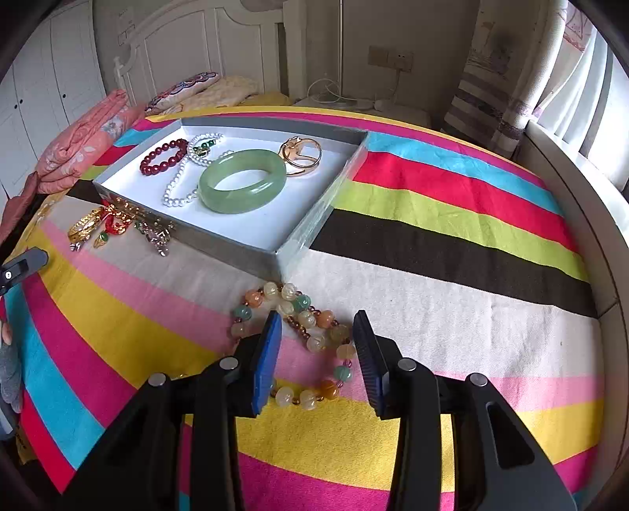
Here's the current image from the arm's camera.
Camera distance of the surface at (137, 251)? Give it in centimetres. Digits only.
16.4

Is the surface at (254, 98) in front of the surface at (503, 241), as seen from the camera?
no

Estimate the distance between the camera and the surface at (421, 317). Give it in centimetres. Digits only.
13.0

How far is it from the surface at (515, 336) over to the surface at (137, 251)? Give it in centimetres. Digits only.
29.5

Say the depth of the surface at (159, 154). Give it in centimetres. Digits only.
26.6

